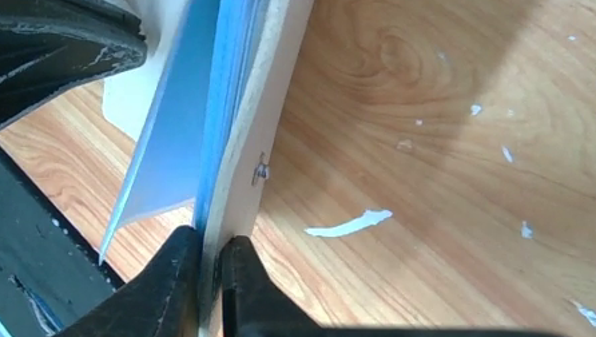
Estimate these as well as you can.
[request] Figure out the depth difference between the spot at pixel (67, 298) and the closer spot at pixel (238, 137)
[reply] 0.189 meters
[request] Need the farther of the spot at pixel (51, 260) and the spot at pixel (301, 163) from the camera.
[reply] the spot at pixel (51, 260)
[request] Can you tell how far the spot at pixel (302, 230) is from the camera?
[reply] 0.202 meters
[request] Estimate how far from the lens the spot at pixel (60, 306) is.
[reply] 0.315 meters
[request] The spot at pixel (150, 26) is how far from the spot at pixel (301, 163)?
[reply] 0.079 meters
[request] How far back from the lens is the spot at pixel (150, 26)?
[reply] 0.212 meters
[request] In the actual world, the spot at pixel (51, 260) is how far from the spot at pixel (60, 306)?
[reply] 0.029 meters
